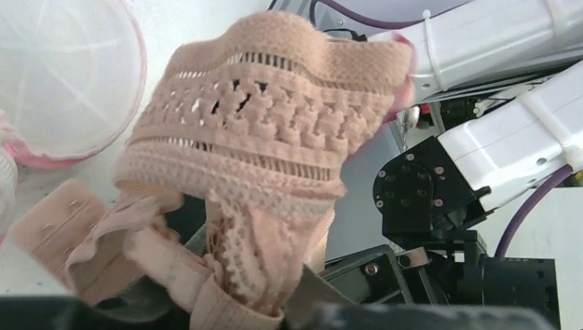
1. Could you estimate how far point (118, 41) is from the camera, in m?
About 0.318 meters.
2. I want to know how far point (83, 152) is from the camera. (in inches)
It's about 11.0 inches away.
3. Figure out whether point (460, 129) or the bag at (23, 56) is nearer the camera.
Closer: the bag at (23, 56)
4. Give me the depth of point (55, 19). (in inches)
The camera is 10.7 inches from point (55, 19).
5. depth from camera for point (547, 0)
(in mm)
About 324 millimeters.
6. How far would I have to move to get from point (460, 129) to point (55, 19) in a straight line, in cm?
About 30.3 centimeters apart.
